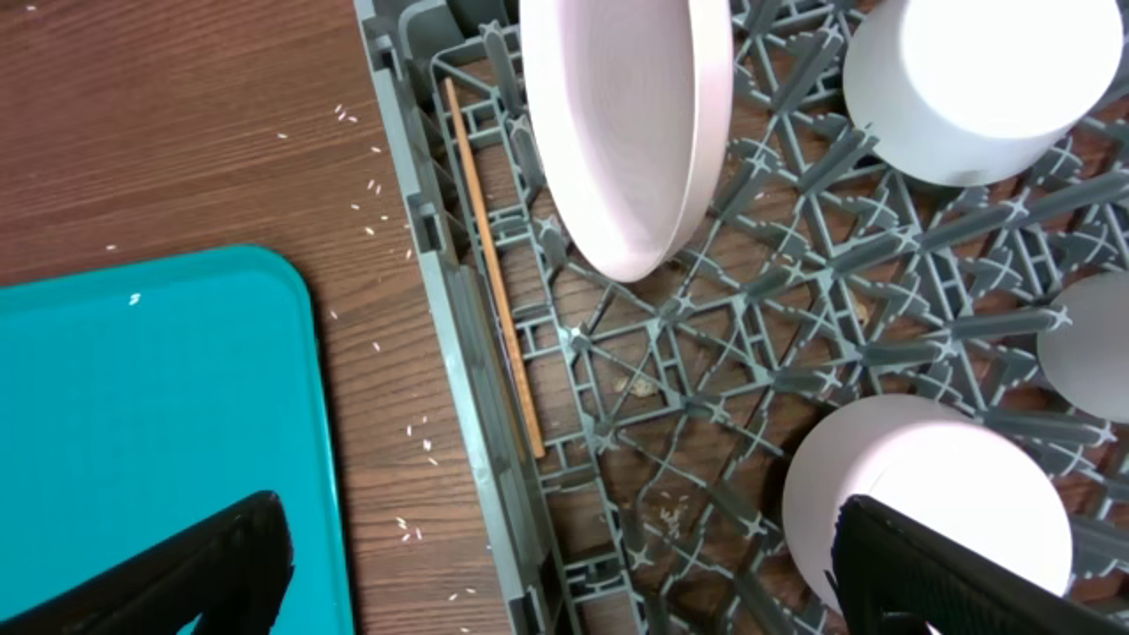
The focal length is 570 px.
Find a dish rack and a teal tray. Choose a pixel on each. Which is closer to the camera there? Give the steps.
Dish rack: pixel (859, 283), depth: about 33.1 cm
Teal tray: pixel (163, 403), depth: about 37.3 cm
Depths: 33.1 < 37.3
Closer: dish rack
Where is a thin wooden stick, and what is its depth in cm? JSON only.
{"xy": [448, 85], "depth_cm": 35.9}
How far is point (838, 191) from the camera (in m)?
0.343
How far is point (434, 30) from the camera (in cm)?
34.3
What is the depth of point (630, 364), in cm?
34.4
